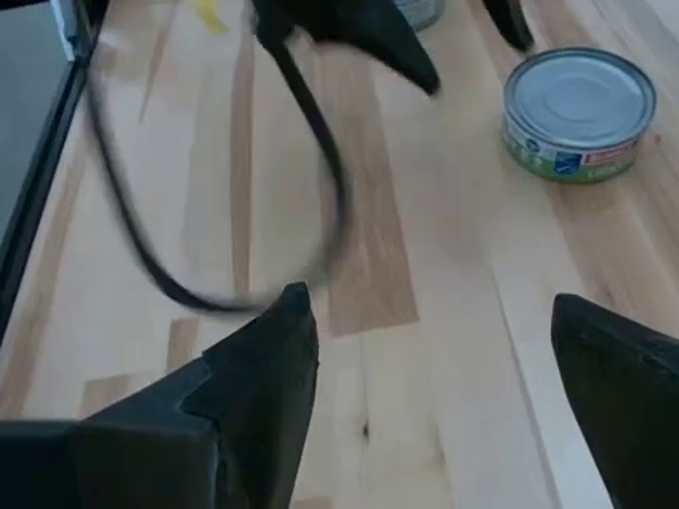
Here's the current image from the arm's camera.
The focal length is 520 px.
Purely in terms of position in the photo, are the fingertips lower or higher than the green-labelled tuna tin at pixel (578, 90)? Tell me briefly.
The fingertips are lower in the photo.
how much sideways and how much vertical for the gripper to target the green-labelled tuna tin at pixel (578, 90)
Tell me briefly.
Approximately 98 millimetres to the right and 23 millimetres up.
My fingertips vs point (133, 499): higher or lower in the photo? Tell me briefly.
In the photo, the fingertips appear higher than point (133, 499).
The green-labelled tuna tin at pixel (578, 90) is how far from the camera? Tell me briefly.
It's roughly 305 millimetres from the lens.
